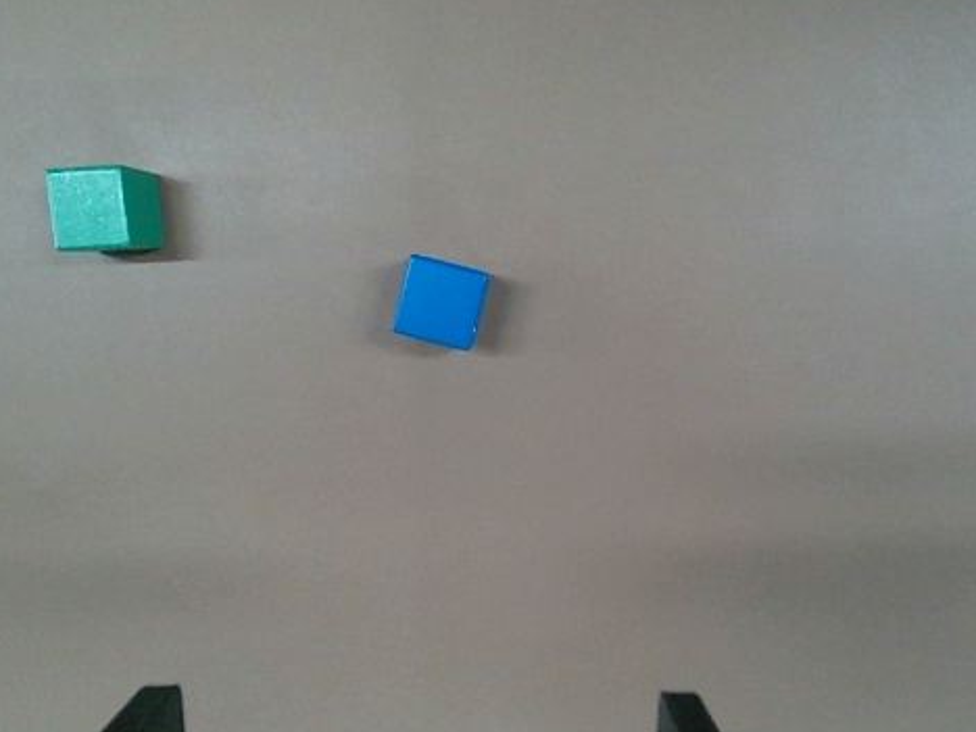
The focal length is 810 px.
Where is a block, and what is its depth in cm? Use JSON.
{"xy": [443, 295], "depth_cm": 47.7}
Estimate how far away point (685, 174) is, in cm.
52.1
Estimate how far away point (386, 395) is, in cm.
55.7
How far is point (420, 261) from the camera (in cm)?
48.0
